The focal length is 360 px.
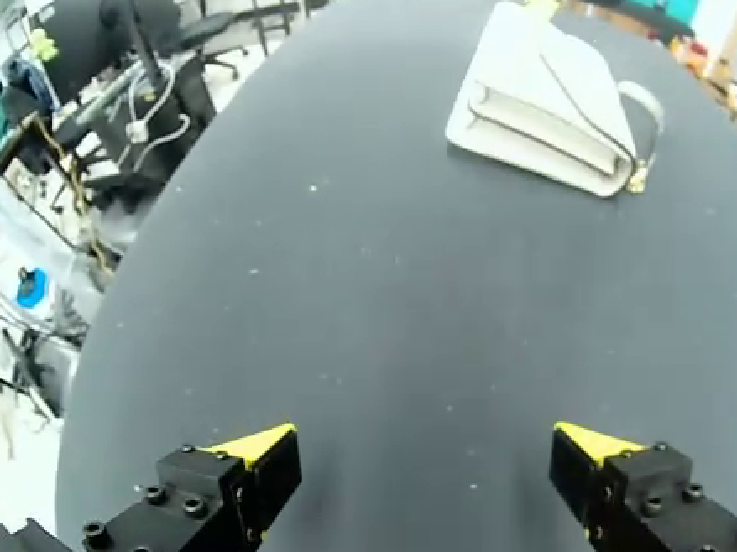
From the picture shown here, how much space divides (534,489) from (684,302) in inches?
6.55

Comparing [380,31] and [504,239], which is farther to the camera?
[380,31]

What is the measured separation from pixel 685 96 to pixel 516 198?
442 mm

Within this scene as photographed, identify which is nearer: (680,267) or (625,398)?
(625,398)

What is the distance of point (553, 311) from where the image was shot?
0.182 metres

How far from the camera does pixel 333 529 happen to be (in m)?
0.138

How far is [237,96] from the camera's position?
1.132ft

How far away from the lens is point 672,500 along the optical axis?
43 mm

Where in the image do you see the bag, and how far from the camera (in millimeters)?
(549, 101), 192 millimeters

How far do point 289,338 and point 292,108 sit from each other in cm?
23.0

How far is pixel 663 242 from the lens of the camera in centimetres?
19.8

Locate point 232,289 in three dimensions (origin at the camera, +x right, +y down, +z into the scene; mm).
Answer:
(-86, 7, 212)

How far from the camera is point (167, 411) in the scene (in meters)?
0.175

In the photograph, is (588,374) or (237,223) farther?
(237,223)

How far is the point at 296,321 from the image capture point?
197mm

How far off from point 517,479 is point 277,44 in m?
2.765

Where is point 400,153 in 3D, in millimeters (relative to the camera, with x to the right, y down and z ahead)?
(22, -93, 259)

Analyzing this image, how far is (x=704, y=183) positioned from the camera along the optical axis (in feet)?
0.748
